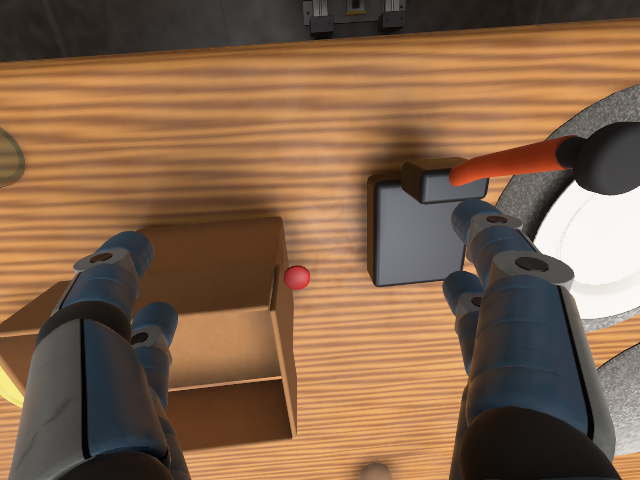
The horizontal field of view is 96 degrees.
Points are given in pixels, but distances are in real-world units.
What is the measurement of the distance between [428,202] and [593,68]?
0.251 meters

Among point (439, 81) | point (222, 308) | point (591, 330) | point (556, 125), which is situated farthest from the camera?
point (591, 330)

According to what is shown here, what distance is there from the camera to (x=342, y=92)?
0.292 meters

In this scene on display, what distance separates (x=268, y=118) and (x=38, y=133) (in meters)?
0.230

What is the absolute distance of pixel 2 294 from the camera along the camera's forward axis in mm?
358

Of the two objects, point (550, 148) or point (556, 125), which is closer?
point (550, 148)

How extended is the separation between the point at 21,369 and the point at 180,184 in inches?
7.87

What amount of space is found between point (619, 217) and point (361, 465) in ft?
1.965

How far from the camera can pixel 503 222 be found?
10.1cm

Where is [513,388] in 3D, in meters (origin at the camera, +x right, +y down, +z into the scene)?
(0.030, 0.023, 0.044)

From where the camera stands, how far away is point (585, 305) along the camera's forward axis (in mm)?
408

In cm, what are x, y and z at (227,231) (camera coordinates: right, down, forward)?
(-9.8, -0.9, 30.5)

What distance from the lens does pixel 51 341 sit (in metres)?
0.061

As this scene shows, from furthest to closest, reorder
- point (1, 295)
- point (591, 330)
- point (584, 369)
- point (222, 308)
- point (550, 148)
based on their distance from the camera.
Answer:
point (591, 330), point (1, 295), point (222, 308), point (550, 148), point (584, 369)

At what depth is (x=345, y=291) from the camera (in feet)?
1.292

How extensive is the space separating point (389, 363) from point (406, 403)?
107mm

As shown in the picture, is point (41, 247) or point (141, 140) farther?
point (41, 247)

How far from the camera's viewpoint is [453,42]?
0.283 m

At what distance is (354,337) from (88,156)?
397 mm

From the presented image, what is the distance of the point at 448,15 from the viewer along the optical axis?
91.3 centimetres

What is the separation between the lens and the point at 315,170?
32.3cm

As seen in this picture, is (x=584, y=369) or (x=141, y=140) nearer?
(x=584, y=369)

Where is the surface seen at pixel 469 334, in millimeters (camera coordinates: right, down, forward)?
(56, 35, 107)
